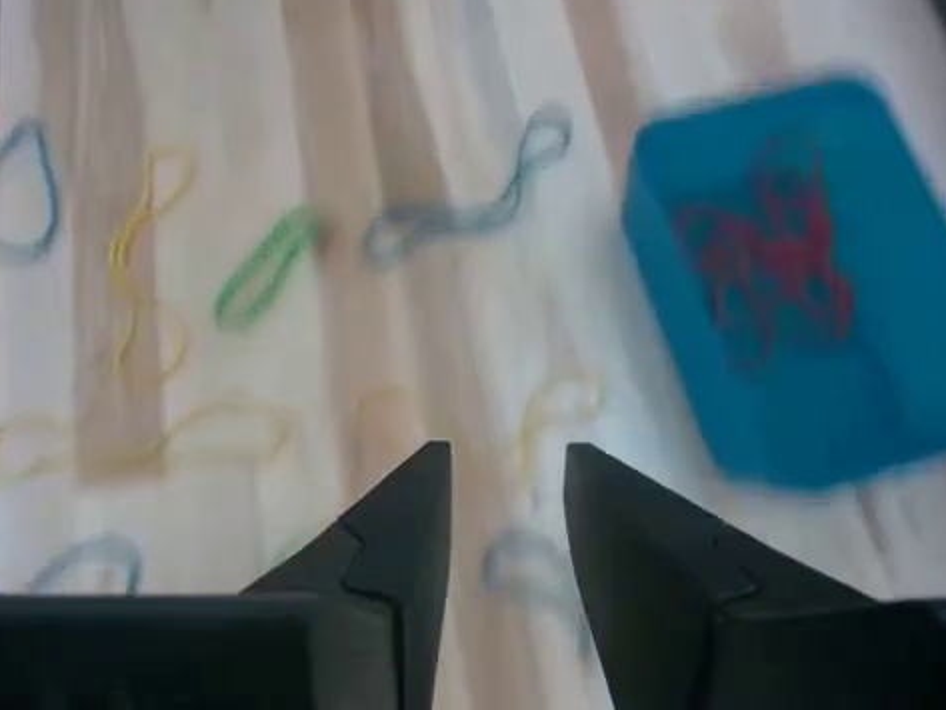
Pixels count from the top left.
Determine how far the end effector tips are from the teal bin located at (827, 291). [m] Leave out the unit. 0.312
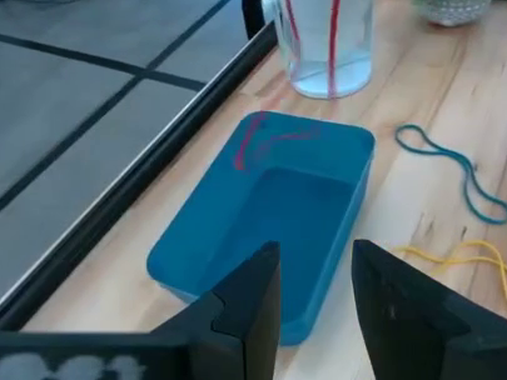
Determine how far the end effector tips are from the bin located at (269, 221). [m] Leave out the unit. 0.273
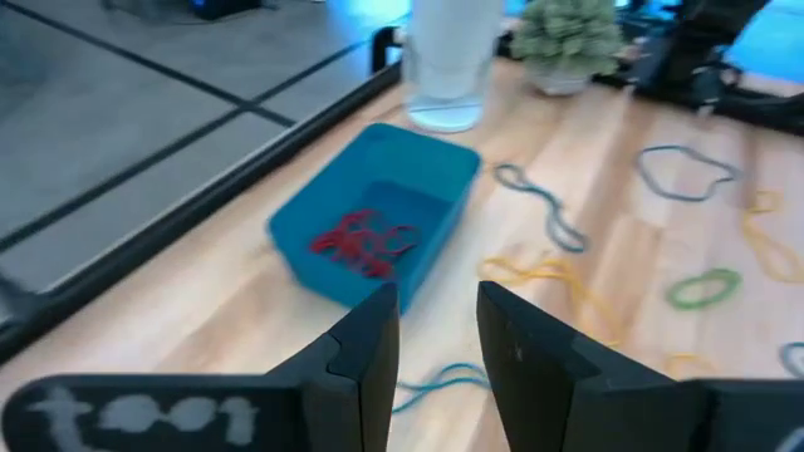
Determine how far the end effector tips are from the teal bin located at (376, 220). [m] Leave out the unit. 0.313
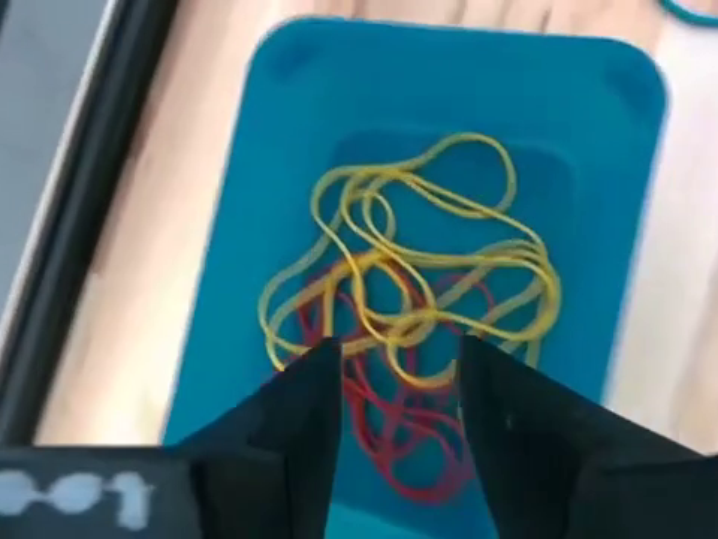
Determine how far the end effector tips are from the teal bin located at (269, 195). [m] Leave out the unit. 0.099
